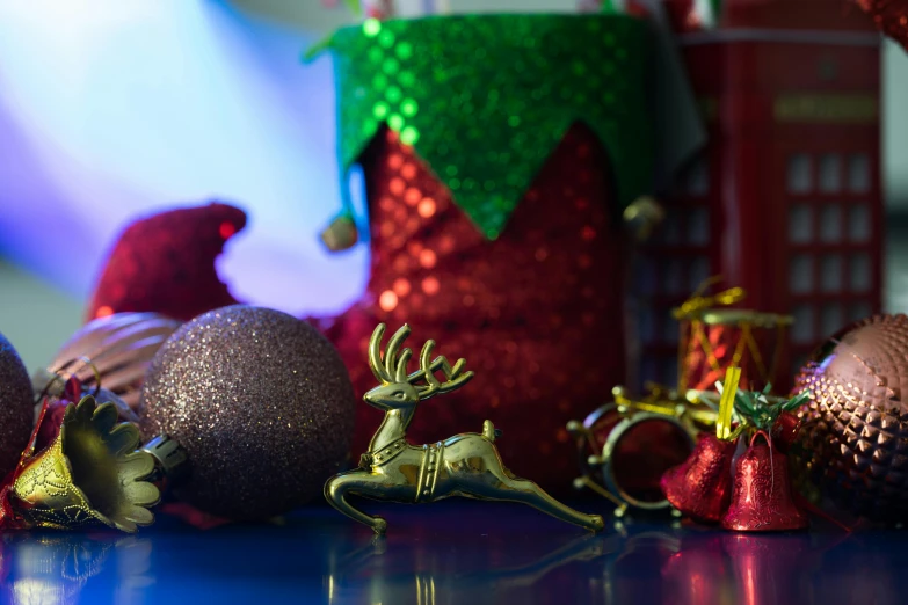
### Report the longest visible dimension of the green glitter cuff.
Around 10.7cm, longest side.

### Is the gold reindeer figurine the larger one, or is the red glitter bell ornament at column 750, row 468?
The bigger one is the gold reindeer figurine.

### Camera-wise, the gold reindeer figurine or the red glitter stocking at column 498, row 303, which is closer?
It's the gold reindeer figurine.

